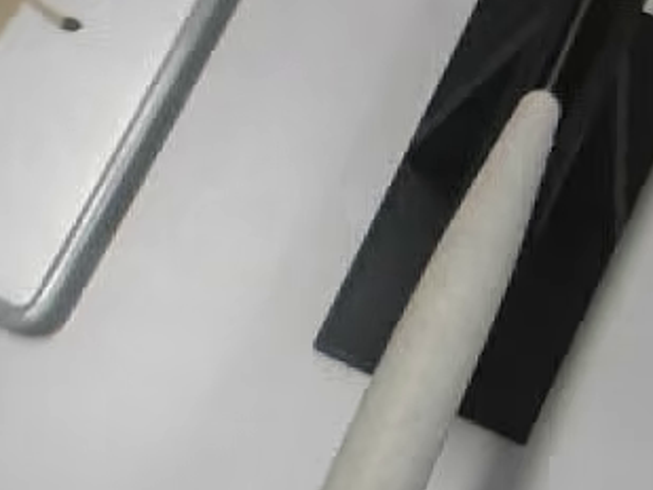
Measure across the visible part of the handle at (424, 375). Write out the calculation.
Actual size ≈ 1.8 cm
Edges: (384, 358), (463, 393)
Size in pixels = √((463 − 384)² + (393 − 358)²) = 86 px
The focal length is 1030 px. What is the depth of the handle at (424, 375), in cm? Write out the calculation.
Depth = focal length × actual size ÷ size in pixels = 1030 × 1.8 ÷ 86 = 21.6 cm
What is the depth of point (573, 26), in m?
0.239
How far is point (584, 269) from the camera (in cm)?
35.4
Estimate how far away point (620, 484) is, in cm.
35.0
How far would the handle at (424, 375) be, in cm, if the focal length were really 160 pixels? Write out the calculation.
Depth = focal length × actual size ÷ size in pixels = 160 × 1.8 ÷ 86 = 3.3 cm
